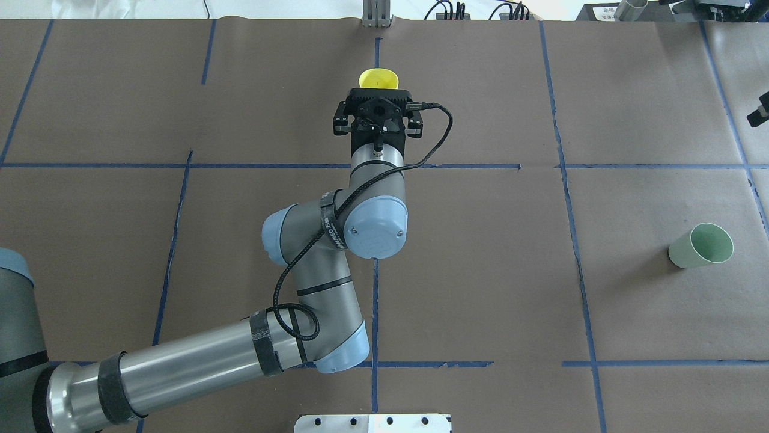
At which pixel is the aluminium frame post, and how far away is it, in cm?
(375, 13), 99.1 cm
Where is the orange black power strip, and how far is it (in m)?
(441, 11), 1.153 m
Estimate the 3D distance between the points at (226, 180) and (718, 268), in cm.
100.8
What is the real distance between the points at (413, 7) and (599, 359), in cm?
100.5
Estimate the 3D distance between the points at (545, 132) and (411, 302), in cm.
48.3
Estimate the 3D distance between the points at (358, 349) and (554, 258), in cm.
47.6
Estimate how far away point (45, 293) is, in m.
0.794
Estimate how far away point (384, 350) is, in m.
0.765
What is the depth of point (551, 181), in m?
0.890
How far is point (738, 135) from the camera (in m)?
0.931
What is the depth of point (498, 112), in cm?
94.5
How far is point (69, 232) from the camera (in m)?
0.840
